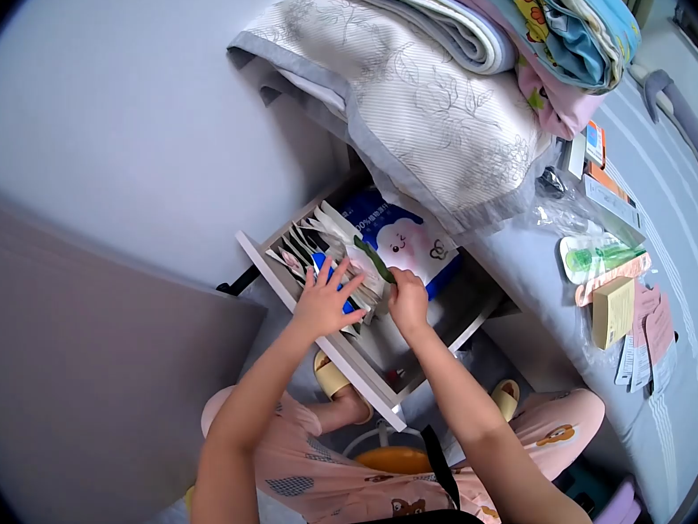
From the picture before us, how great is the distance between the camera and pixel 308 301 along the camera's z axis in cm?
44.6

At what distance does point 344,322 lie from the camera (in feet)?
1.485

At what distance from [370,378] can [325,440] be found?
393mm

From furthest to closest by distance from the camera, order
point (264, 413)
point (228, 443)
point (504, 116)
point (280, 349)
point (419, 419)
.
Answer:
point (419, 419), point (280, 349), point (264, 413), point (228, 443), point (504, 116)

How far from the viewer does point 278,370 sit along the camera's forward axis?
35.0 cm

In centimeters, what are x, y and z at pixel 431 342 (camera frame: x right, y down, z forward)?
(13.0, 12.8, 40.6)

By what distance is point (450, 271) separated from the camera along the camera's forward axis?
2.025 ft

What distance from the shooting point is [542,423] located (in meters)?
0.310

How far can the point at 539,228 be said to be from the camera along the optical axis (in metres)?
0.321

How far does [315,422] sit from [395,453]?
0.197 metres

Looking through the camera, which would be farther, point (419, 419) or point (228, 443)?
point (419, 419)

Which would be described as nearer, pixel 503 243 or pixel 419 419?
pixel 503 243

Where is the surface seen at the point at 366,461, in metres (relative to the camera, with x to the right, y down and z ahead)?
(0.040, 0.441, 0.486)

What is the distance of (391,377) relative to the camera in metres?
0.631

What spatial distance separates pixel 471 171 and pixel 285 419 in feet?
1.517

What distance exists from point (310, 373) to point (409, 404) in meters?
0.300

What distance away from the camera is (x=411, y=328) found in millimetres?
422

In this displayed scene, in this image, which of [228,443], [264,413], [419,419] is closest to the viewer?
[228,443]

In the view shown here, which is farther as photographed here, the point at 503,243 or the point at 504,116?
the point at 503,243

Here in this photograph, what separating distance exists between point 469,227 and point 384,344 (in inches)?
16.43

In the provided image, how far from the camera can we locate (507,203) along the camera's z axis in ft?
0.830

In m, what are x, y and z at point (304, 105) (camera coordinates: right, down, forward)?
(-0.075, -0.262, 0.401)

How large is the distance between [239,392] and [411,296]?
30.7cm
